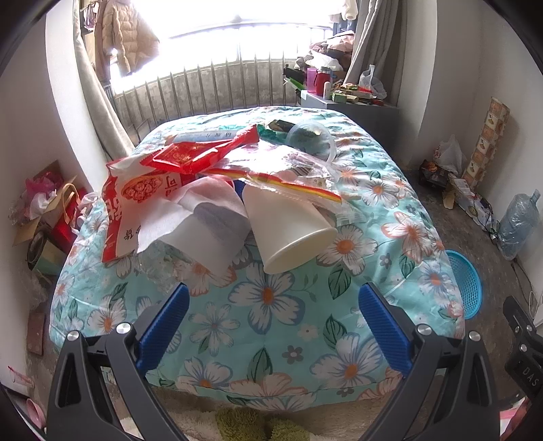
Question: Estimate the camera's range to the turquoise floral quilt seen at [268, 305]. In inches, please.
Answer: 7.4

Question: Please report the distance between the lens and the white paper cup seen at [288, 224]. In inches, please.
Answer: 6.6

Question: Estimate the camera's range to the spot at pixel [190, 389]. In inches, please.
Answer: 5.7

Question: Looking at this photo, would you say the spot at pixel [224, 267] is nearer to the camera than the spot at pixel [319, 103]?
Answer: Yep

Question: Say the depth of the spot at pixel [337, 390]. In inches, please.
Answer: 5.6

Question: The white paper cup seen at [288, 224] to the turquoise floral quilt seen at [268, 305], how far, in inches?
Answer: 3.2

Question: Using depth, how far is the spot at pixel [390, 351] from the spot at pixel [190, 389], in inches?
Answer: 7.2

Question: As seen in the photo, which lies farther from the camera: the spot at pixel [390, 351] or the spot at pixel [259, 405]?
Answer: spot at pixel [259, 405]

